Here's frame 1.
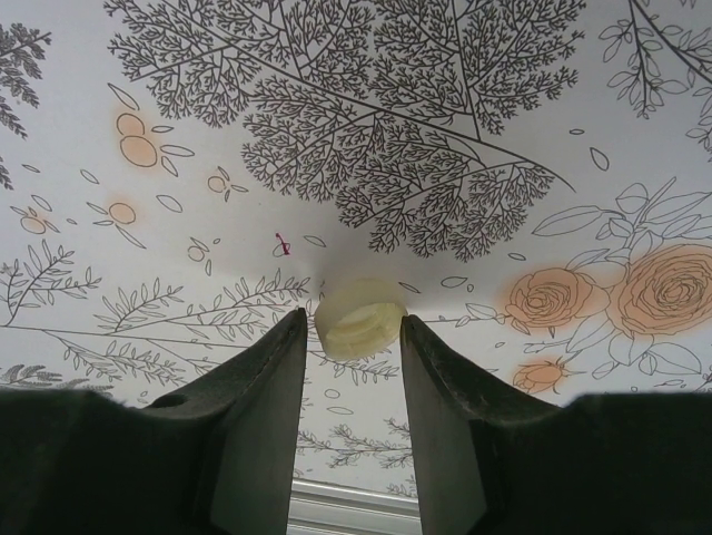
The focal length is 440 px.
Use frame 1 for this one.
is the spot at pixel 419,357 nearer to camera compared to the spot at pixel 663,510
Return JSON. {"estimate": false}
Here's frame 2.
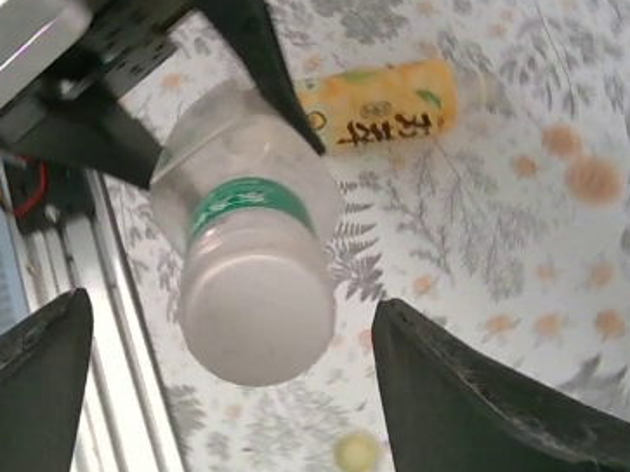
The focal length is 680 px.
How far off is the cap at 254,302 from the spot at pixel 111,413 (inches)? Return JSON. {"estimate_in": 15.9}
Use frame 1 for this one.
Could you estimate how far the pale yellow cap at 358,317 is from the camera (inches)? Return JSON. {"estimate_in": 6.0}
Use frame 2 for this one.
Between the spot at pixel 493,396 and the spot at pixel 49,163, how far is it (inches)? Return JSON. {"estimate_in": 22.7}
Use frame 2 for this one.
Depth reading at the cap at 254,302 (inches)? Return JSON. {"estimate_in": 6.8}
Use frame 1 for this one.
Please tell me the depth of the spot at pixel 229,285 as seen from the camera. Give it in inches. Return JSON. {"estimate_in": 6.2}
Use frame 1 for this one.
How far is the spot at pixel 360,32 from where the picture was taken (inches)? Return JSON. {"estimate_in": 4.3}
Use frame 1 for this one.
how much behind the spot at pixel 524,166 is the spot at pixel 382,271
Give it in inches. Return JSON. {"estimate_in": 0.9}
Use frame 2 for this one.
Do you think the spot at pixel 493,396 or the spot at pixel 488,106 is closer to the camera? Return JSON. {"estimate": "spot at pixel 493,396"}
